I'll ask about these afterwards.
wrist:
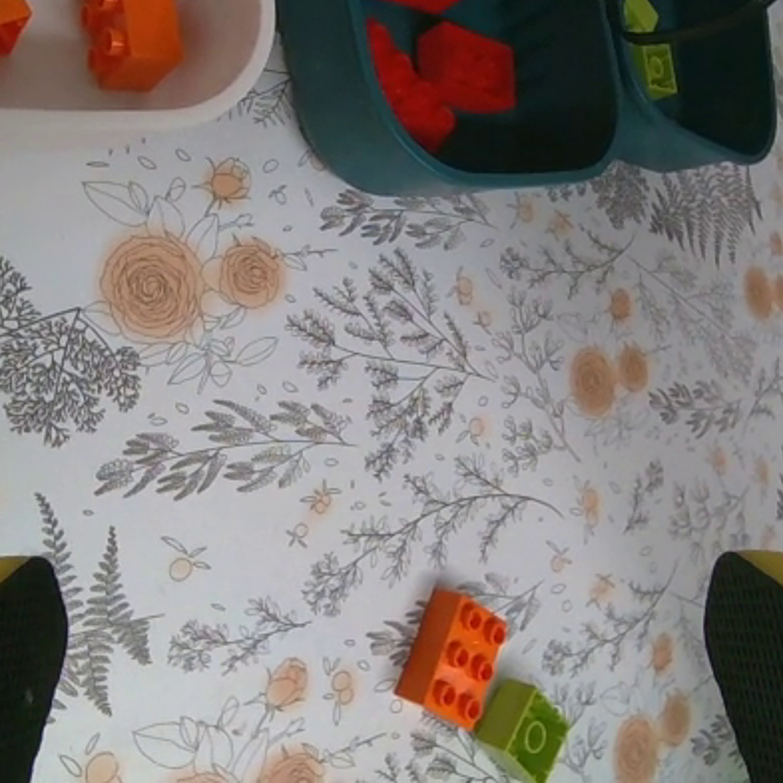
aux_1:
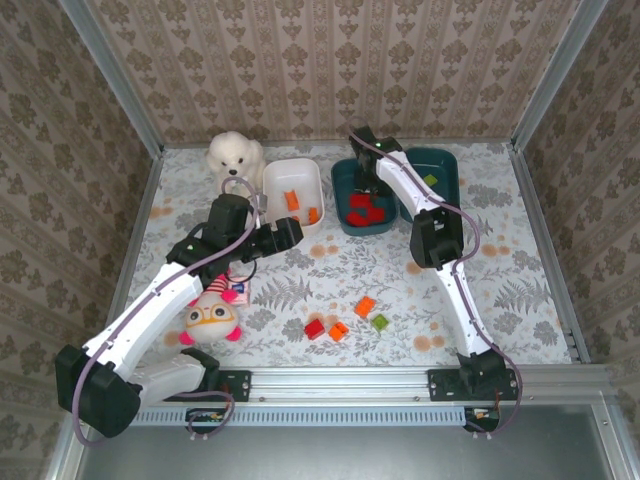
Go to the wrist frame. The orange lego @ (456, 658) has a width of 3.8 cm.
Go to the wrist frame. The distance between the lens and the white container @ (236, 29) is 26.0 cm.
